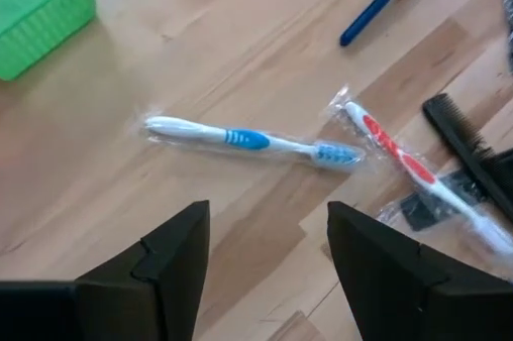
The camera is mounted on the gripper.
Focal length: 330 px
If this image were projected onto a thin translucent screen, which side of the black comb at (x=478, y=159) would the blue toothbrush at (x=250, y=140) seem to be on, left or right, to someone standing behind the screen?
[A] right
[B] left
A
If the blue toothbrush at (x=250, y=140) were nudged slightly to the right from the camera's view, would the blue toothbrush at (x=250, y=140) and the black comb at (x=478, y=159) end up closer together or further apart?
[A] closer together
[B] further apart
A
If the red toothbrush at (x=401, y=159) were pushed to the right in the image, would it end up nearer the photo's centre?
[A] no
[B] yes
A
